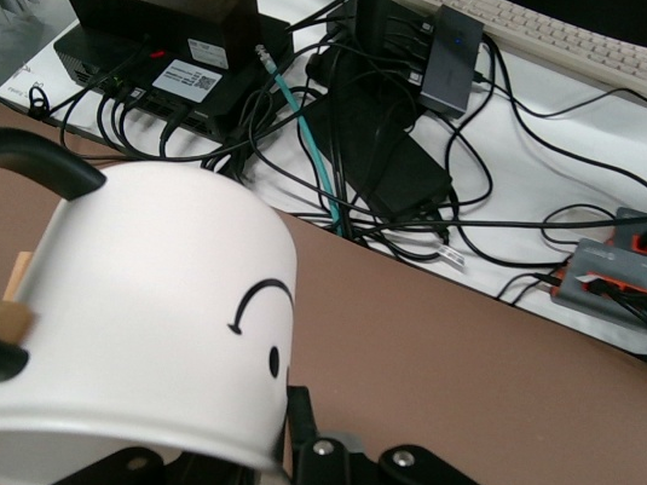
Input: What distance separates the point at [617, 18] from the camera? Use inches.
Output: 17.9 in
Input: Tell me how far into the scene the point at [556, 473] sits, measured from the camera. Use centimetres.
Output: 39.1 cm
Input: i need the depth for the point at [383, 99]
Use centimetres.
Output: 57.1 cm
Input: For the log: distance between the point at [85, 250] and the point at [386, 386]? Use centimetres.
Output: 35.3 cm
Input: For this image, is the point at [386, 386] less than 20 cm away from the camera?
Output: Nope
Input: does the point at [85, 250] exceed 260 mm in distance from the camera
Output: Nope
